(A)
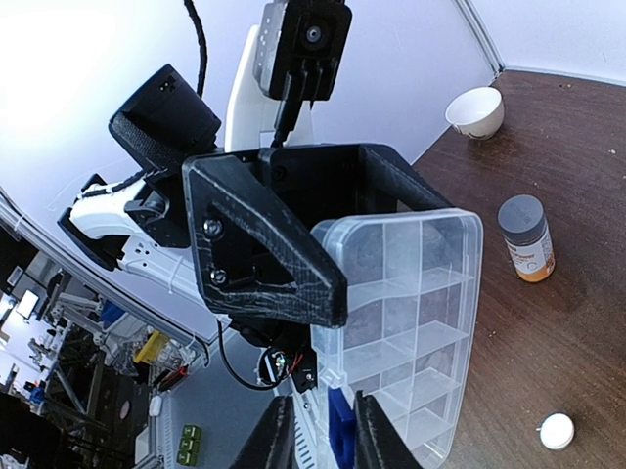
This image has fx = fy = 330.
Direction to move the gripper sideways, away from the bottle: left.
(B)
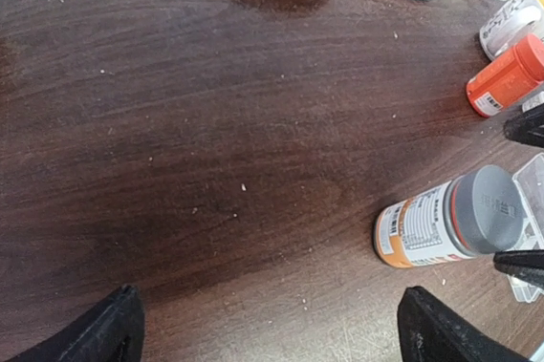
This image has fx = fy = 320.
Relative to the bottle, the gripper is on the left.
